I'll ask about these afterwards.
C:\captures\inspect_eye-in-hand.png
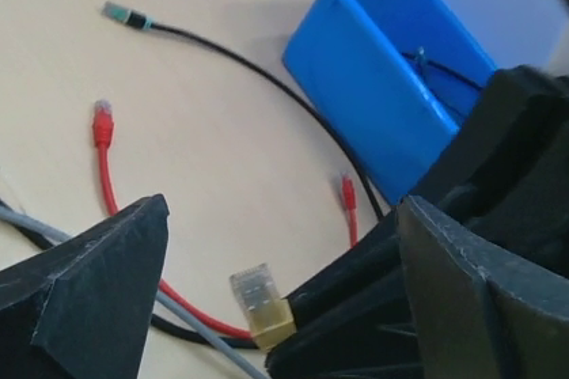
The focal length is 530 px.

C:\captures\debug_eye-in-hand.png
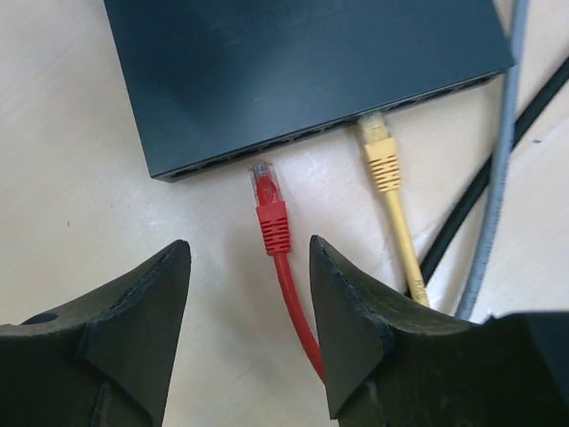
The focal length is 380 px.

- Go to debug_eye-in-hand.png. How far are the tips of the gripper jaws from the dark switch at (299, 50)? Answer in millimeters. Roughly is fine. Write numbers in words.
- eighty-six millimetres
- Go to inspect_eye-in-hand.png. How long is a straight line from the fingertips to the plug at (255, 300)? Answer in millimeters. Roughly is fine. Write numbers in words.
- thirty-five millimetres
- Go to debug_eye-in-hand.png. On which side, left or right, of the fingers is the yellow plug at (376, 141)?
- right
